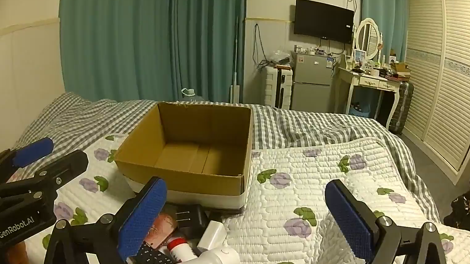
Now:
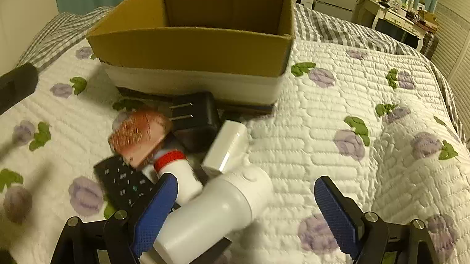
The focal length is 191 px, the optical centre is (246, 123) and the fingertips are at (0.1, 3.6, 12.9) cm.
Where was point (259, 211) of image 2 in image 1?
out of view
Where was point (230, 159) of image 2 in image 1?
[214, 243]
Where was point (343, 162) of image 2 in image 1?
[291, 240]
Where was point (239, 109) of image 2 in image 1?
[220, 211]
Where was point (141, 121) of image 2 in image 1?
[155, 219]
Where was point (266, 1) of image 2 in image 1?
[237, 125]
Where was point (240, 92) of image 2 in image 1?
[219, 203]
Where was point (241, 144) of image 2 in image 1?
[221, 234]
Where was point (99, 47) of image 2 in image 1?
[124, 169]
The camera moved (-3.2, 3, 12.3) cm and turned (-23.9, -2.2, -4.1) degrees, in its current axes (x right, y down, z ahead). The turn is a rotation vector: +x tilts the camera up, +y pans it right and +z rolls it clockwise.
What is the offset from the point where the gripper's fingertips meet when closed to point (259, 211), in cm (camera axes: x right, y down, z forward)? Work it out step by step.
In image 1: out of view, so can't triangulate
Estimated depth: about 12.9 cm
Right of the camera: about 0.9 cm
Down from the camera: about 6.4 cm
From the fingertips = (right, down, depth) - fingertips = (0.9, 6.4, 12.9) - (0.1, 3.6, 12.9) = (0.8, 2.8, 0.0) cm
Between the fingers? no
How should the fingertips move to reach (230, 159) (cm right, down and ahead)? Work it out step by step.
In image 1: (214, 243)
Lens distortion: too large to triangulate
Estimated depth: about 16.3 cm
Right of the camera = (x - centre x) * depth / focal length = (230 - 246) * 16.3 / 191 = -1.4 cm
Down from the camera = (y - centre y) * depth / focal length = (159 - 123) * 16.3 / 191 = 3.1 cm
From the fingertips = (right, down, depth) - fingertips = (-1.4, 3.1, 16.3) - (0.1, 3.6, 12.9) = (-1.5, -0.5, 3.4) cm
Between the fingers? no
